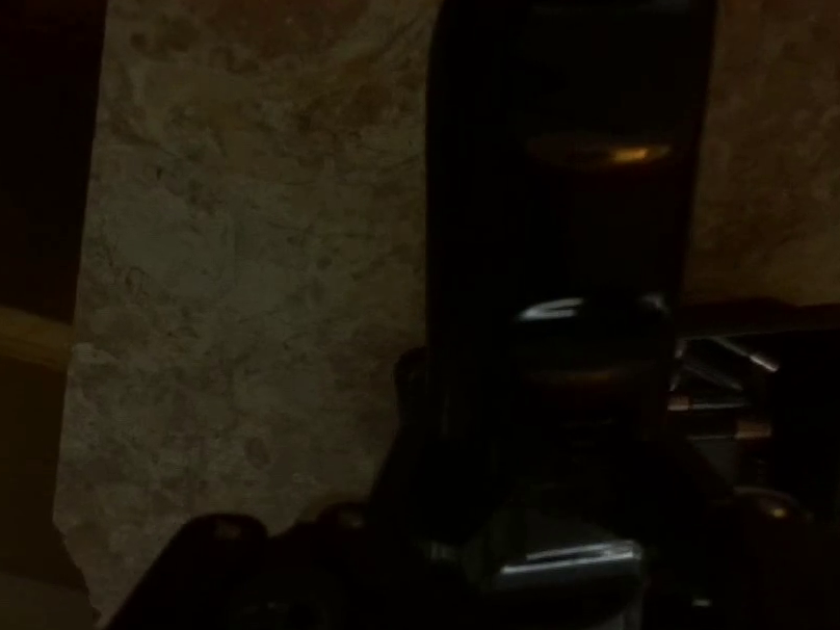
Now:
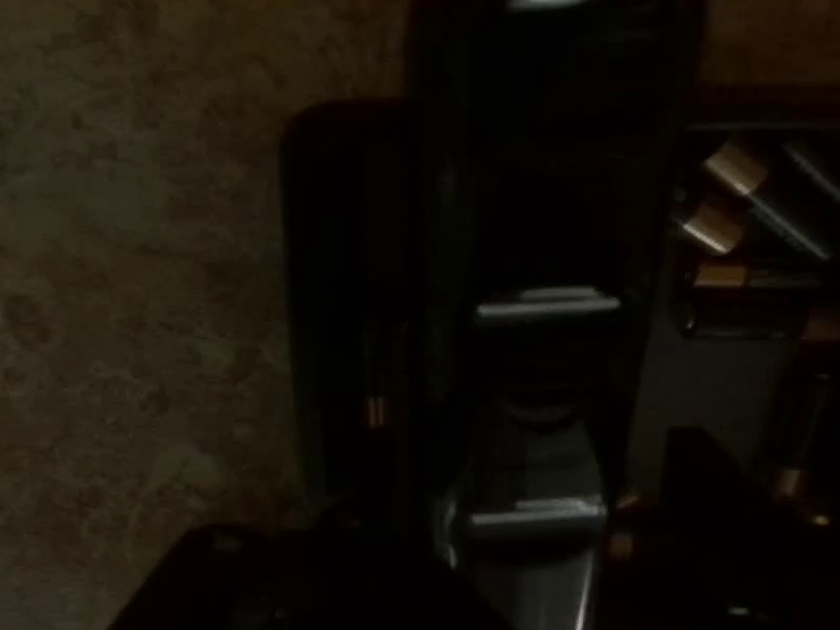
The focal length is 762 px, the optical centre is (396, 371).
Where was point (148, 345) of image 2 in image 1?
[325, 462]
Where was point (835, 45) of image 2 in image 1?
[725, 263]
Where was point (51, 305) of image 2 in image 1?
[270, 442]
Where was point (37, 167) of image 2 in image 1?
[264, 370]
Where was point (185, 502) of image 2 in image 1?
hidden
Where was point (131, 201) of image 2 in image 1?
[314, 383]
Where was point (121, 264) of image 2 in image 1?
[309, 417]
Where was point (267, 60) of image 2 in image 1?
[385, 306]
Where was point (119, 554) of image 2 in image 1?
hidden
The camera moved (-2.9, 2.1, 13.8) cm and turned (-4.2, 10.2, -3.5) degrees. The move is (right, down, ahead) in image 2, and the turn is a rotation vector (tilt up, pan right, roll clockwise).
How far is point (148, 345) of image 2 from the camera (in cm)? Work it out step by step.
Match in image 1: (325, 462)
Lens distortion: small
Corrected for the turn = (325, 462) rotated by (4.2, -10.2, 3.5) degrees = (181, 399)
Disparity in y = 399 - 345 = 54 px
Pixels from centre = 399 - 371 = 28 px
Depth = (focal length * move down - pixels from centre * move ahead) / disparity = (762 * 2.1 - 28 * 13.8) / 54 = (1600.2 - 386.4) / 54 = 1213.8 / 54 = 22.5 cm
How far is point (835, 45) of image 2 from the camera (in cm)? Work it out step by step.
Match in image 1: (725, 263)
Lens distortion: small
Corrected for the turn = (725, 263) rotated by (4.2, -10.2, 3.5) degrees = (584, 229)
Disparity in x = 584 - 835 = -251 px
Pixels from centre = 584 - 396 = 188 px
Depth = (focal length * move right - pixels from centre * move ahead) / disparity = (762 * (-2.9) - 188 * 13.8) / (-251) = (-2209.8 - 2594.4) / (-251) = -4804.2 / (-251) = 19.1 cm
